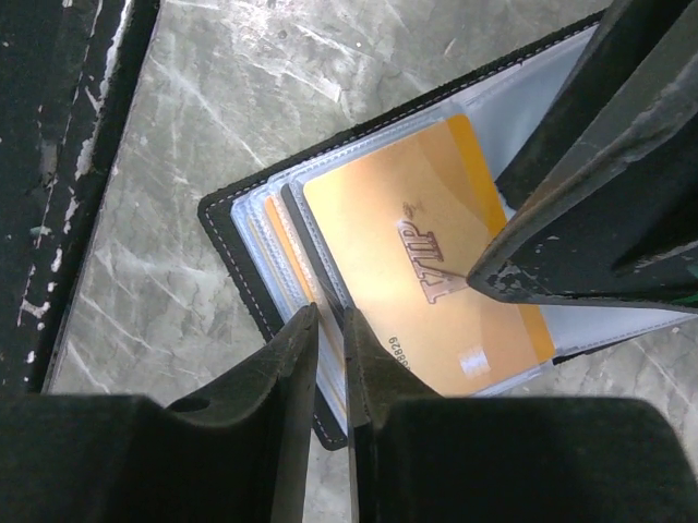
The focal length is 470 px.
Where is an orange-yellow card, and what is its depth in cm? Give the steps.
Position in the image: (405, 206)
Endpoints: (381, 148), (488, 386)
Size in the image = sqrt((488 - 381)^2 + (386 - 148)^2) = 261 px
Actual size ≈ 8.5 cm
Depth = focal length * actual size / size in the image = 470 * 8.5 / 261 = 15.3 cm
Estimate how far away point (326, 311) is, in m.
0.16
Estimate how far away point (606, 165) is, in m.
0.07
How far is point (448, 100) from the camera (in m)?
0.15
